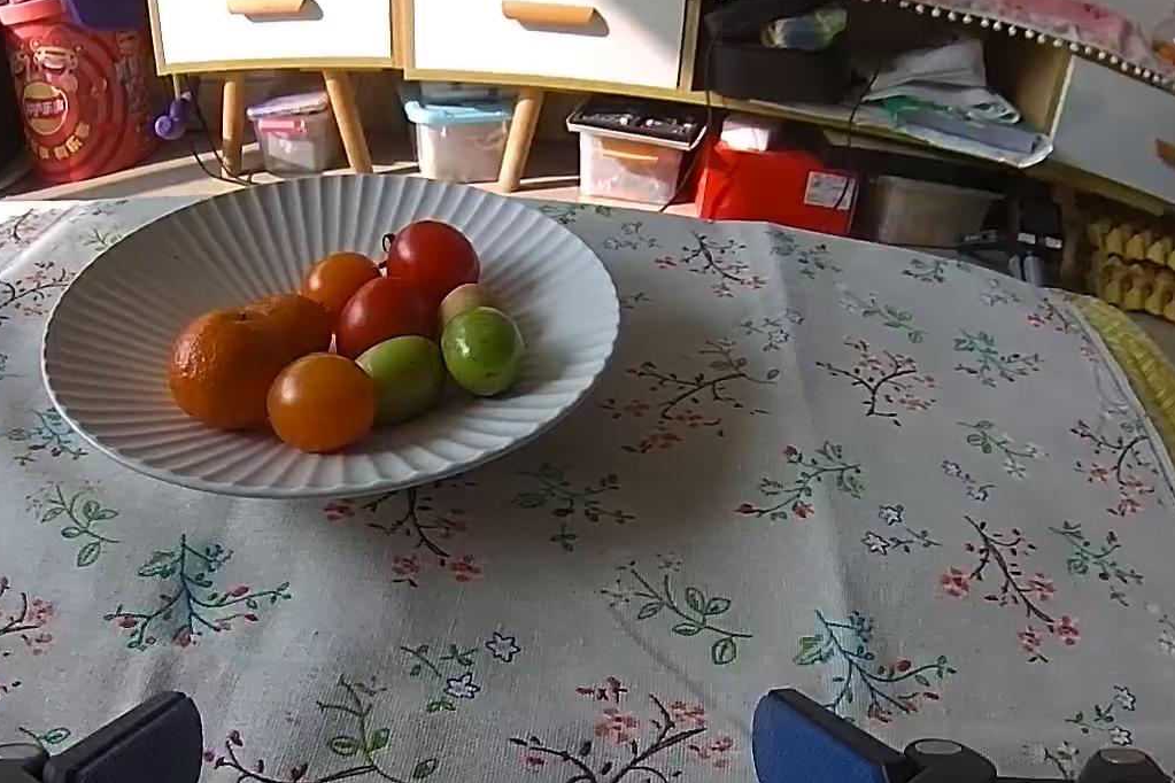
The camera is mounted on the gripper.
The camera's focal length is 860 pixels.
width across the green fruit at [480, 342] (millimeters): 26
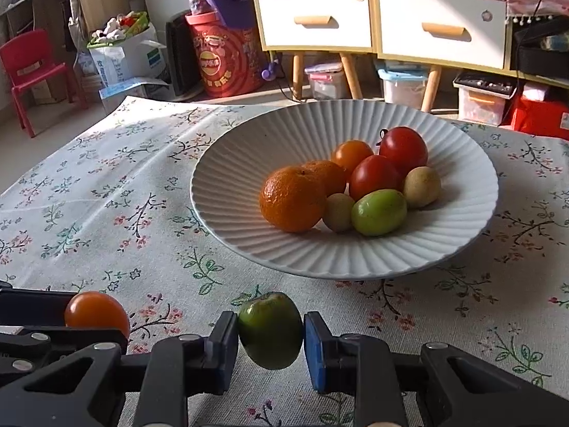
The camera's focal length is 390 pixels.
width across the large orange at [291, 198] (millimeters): 40
